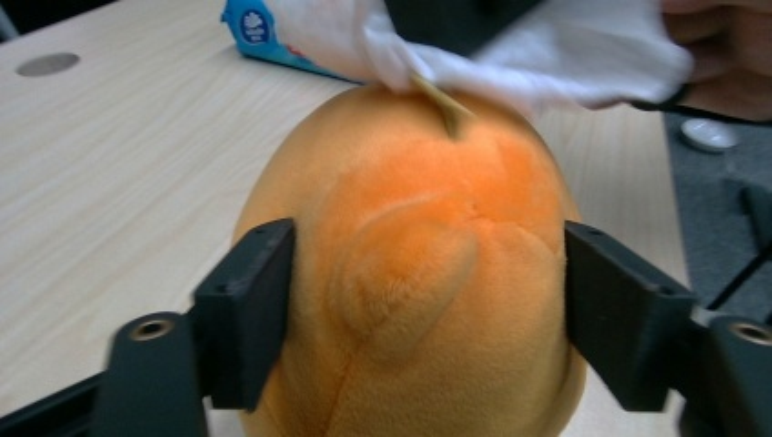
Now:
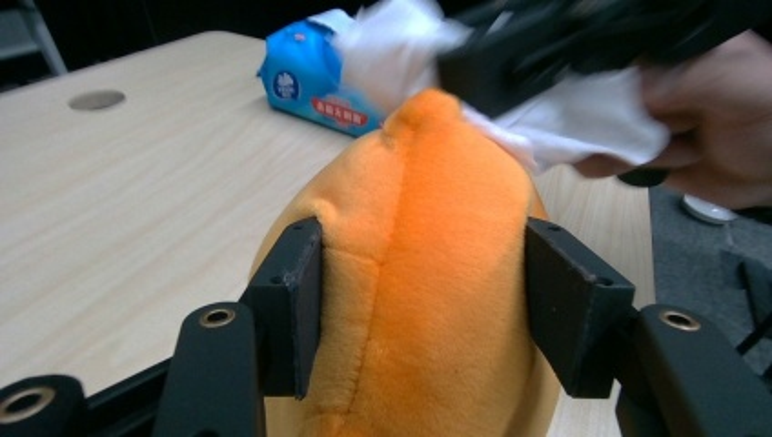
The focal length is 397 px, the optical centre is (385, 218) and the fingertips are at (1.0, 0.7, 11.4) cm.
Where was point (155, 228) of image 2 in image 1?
[124, 192]
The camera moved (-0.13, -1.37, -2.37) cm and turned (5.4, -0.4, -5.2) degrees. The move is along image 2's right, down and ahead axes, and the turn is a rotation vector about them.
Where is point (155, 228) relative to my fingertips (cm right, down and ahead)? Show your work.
Match in image 1: (124, 192)
Lens distortion: small
Corrected for the turn = (124, 192) rotated by (-5.4, 0.4, 5.2) degrees = (131, 206)
Shift in x = 131 - 155 = -24 px
Pixels from centre = 131 - 385 = -254 px
Depth = (focal length * move right - pixels from centre * move ahead) / shift = (397 * (-0.13) - (-254) * (-2.37)) / (-24) = (-51.61 - 601.98) / (-24) = -653.59 / (-24) = 27.2 cm
Right of the camera = (x - centre x) * depth / focal length = (155 - 385) * 27.2 / 397 = -15.8 cm
Down from the camera = (y - centre y) * depth / focal length = (228 - 218) * 27.2 / 397 = 0.7 cm
Offset = (right, down, depth) - fingertips = (-15.8, 0.7, 27.2) - (1.0, 0.7, 11.4) = (-16.8, 0.0, 15.8) cm
Between the fingers? no
